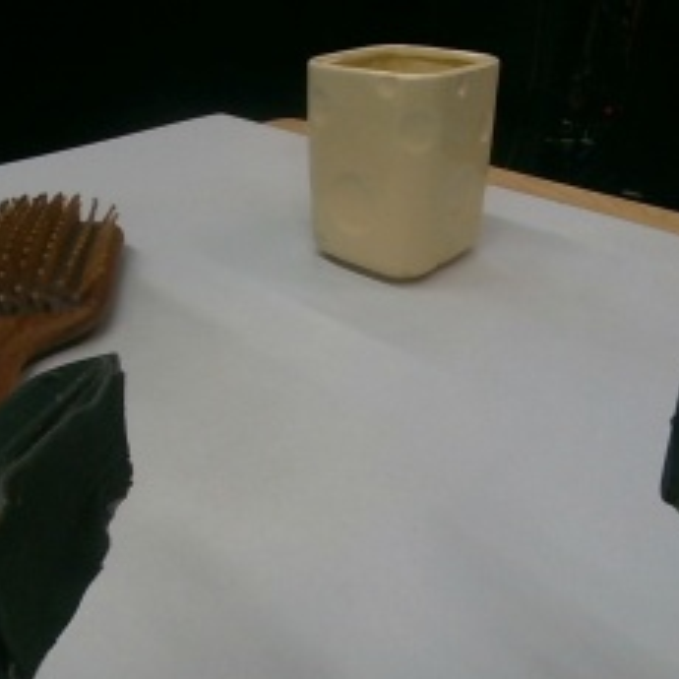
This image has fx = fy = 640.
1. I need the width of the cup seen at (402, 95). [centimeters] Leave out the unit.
9.6
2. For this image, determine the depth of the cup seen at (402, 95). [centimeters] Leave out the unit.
29.9
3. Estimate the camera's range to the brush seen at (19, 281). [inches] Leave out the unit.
12.3
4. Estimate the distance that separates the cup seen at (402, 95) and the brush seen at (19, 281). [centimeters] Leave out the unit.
20.5
